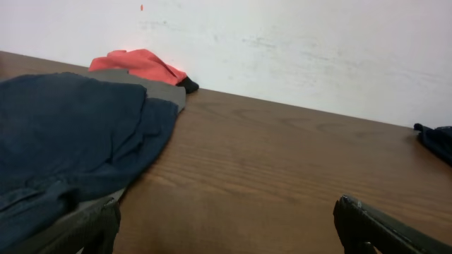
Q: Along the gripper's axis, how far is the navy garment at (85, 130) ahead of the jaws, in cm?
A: 20.5
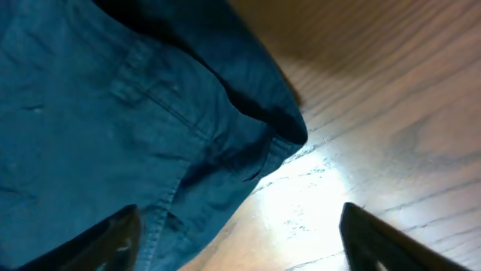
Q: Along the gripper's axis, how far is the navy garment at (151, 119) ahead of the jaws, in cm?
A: 10.3
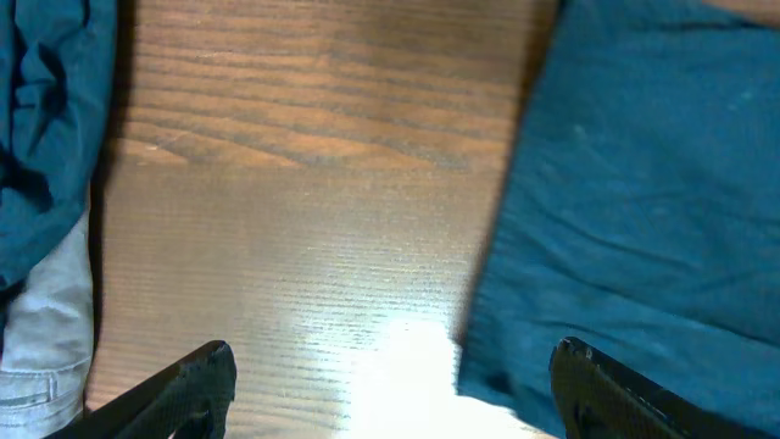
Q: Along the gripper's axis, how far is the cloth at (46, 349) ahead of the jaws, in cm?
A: 11.0
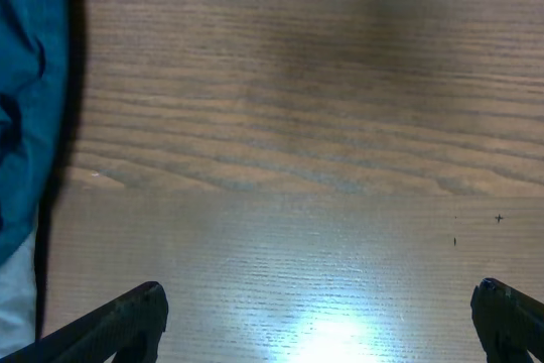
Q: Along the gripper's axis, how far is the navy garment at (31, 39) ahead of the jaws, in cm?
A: 17.1
